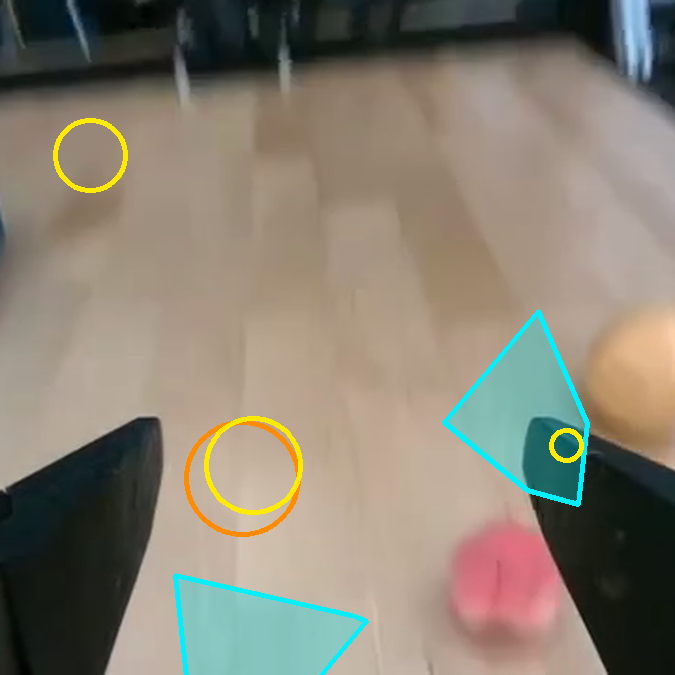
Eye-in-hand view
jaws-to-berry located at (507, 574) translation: Right: 5.6 cm, down: 7.0 cm, forward: 4.8 cm.
